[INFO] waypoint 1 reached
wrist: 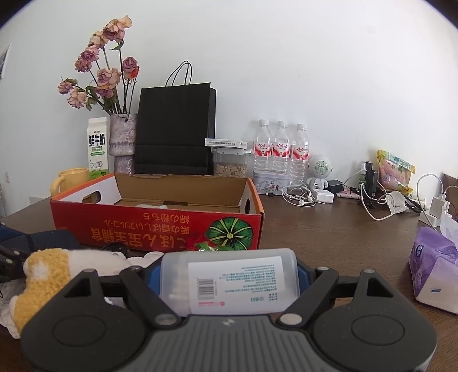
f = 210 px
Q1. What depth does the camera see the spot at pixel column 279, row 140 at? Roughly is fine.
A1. about 0.66 m

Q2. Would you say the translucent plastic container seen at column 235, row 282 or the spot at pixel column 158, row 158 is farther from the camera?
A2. the spot at pixel column 158, row 158

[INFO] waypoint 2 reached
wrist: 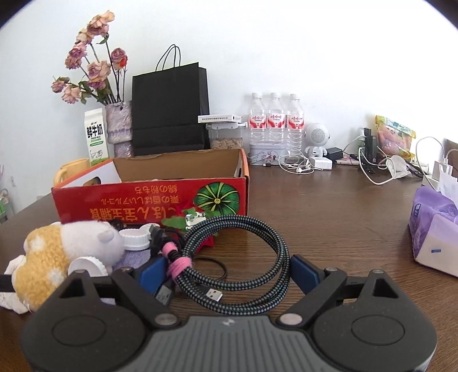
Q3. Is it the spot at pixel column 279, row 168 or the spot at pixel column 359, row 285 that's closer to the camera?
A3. the spot at pixel column 359, row 285

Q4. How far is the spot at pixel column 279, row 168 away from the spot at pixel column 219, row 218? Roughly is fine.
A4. about 0.44 m

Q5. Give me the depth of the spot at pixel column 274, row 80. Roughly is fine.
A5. about 0.62 m

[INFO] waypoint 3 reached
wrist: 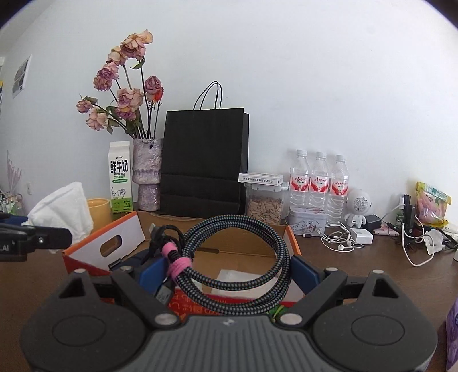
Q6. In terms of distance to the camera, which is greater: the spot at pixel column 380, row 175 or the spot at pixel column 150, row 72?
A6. the spot at pixel column 150, row 72

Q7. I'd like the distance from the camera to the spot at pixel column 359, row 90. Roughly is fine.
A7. about 0.52 m

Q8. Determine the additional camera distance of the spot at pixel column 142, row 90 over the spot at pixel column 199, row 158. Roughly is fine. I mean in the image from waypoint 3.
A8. about 0.09 m

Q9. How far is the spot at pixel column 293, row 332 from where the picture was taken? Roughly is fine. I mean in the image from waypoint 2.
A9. about 0.05 m

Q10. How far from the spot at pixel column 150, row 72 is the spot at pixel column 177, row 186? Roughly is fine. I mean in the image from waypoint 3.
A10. about 0.49 m

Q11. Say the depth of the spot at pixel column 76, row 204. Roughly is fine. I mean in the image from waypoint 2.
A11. about 0.27 m

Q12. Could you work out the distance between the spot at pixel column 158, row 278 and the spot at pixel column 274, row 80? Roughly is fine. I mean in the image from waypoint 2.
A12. about 0.71 m

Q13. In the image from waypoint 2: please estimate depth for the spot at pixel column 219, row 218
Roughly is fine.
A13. about 0.16 m

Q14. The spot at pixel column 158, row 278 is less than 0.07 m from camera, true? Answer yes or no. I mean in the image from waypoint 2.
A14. no

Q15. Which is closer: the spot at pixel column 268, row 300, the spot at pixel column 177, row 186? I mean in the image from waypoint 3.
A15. the spot at pixel column 268, row 300

